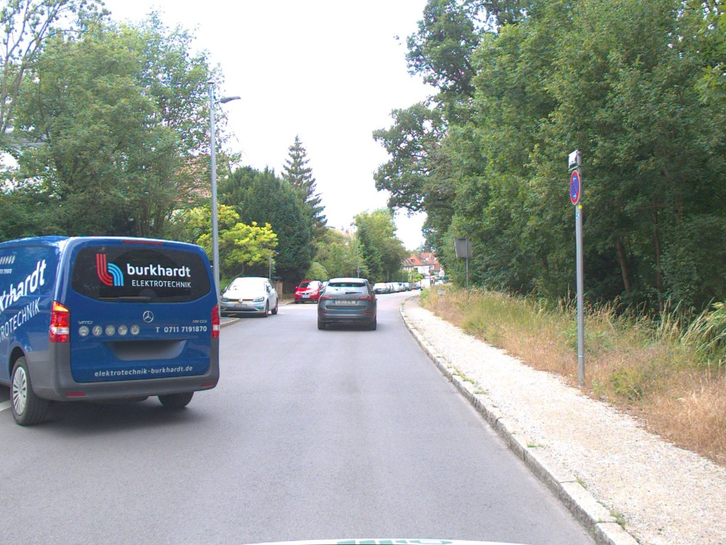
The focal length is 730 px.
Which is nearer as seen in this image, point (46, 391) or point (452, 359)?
point (46, 391)

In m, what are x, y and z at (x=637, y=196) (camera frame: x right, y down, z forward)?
(5.86, -1.55, 15.70)

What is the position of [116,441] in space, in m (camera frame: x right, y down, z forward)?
(-2.28, 1.49, 6.76)

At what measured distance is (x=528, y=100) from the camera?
17741 millimetres

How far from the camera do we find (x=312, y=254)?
195 ft

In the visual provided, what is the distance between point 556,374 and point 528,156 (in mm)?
8369

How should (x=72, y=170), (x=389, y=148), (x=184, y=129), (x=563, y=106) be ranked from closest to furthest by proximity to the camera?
(x=563, y=106), (x=72, y=170), (x=184, y=129), (x=389, y=148)

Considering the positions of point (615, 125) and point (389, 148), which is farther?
point (389, 148)

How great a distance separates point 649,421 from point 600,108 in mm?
8475

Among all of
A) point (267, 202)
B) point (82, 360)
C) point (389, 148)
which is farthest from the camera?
point (389, 148)

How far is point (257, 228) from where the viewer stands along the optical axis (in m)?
50.6

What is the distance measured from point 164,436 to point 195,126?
20034 millimetres

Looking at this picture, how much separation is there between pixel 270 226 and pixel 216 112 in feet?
68.7

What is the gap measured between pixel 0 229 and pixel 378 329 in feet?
34.8

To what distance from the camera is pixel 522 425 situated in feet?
23.1

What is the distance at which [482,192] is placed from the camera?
89.7ft

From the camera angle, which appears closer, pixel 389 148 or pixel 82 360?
pixel 82 360

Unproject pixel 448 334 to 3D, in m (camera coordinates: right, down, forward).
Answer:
(2.13, 1.47, 18.20)

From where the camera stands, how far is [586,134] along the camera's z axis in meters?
14.2

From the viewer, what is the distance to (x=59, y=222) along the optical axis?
64.0 feet

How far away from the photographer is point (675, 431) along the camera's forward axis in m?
6.66

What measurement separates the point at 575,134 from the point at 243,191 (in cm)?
3986

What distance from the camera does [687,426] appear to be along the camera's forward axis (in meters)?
6.60
